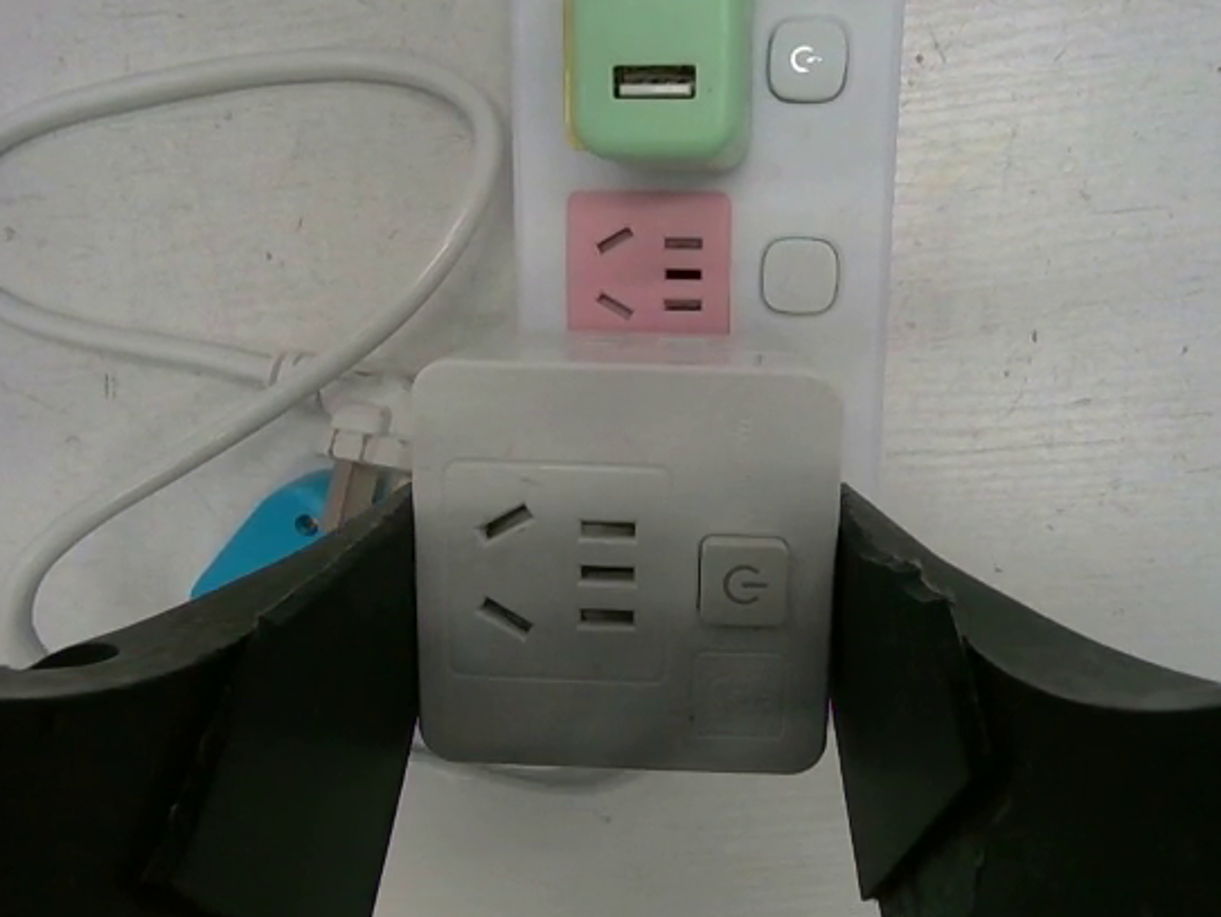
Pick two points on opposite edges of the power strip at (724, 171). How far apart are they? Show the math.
True size ≈ 7.6 cm
Endpoints: (514, 171), (893, 171)
Apparent size = 893 - 514 = 379 px
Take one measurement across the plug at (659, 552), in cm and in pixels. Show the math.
True size ≈ 5.7 cm
Endpoints: (416, 545), (833, 558)
Apparent size = √((833 - 416)² + (558 - 545)²) = 417 px
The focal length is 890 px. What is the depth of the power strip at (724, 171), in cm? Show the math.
Distance = focal length × true size / apparent size = 890 × 7.6 / 379 = 17.8 cm
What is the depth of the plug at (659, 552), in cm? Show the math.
Distance = focal length × true size / apparent size = 890 × 5.7 / 417 = 12.2 cm
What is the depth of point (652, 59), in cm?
13.1
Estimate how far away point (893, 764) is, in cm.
9.8
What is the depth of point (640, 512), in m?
0.118
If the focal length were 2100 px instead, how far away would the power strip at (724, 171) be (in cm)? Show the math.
Distance = focal length × true size / apparent size = 2100 × 7.6 / 379 = 42.1 cm
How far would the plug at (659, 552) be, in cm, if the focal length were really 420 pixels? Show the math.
Distance = focal length × true size / apparent size = 420 × 5.7 / 417 = 5.7 cm
